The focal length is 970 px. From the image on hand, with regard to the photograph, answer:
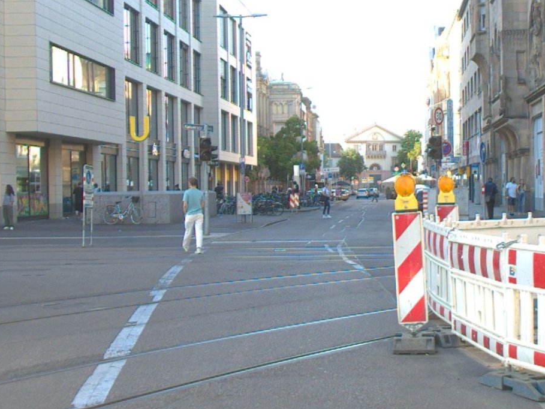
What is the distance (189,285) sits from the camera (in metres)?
15.2

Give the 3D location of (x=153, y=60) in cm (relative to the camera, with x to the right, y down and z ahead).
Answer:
(-831, -965, 6946)

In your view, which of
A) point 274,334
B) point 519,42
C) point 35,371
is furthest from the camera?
point 519,42

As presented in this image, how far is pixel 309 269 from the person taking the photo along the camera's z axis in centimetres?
1749

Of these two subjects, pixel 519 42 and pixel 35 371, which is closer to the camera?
pixel 35 371

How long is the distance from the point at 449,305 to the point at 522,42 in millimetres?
37292

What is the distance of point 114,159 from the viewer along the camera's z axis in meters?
59.5

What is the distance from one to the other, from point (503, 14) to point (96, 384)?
1605 inches

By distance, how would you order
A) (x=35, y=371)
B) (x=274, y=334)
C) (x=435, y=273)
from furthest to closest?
(x=435, y=273) → (x=274, y=334) → (x=35, y=371)

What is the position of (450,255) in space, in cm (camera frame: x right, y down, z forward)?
(186, 51, 1000)

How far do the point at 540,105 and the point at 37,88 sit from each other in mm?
21795

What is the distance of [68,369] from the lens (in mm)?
8435

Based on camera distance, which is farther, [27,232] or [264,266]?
[27,232]

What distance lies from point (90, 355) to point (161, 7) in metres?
62.7

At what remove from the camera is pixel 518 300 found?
732cm

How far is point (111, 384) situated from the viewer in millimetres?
7744

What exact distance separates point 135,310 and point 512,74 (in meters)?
36.4

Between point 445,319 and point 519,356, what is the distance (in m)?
2.66

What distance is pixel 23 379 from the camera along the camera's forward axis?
8126mm

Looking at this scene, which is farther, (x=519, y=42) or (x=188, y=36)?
(x=188, y=36)

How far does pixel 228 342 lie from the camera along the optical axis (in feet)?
31.2

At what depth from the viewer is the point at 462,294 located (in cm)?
919

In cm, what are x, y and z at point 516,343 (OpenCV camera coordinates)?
(185, 101, 725)
